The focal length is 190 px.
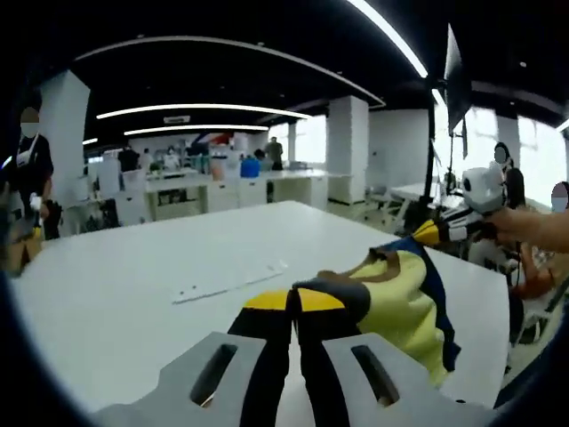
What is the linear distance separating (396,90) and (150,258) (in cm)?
458.1

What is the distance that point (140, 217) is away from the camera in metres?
1.65

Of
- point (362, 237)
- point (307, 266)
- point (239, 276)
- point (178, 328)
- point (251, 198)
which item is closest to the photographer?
point (178, 328)

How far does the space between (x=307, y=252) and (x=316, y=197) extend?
100.21 inches

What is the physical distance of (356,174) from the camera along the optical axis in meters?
3.86

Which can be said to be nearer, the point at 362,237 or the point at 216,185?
the point at 362,237

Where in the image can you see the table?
[124, 293]

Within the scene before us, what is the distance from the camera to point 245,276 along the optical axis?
1.397 ft

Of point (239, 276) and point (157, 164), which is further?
point (157, 164)

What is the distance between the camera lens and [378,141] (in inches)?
161.22

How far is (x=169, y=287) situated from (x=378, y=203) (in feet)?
10.83

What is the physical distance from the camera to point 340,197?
12.995ft

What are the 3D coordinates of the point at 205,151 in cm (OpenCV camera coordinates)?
(-276.3, -186.9, 534.8)

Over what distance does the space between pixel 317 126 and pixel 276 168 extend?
2207 mm

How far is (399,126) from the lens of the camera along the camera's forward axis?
3608 mm

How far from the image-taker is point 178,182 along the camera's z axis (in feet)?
7.09

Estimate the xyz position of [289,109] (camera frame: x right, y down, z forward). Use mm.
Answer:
(-91, -2760, 4664)

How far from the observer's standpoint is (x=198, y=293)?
1.132ft
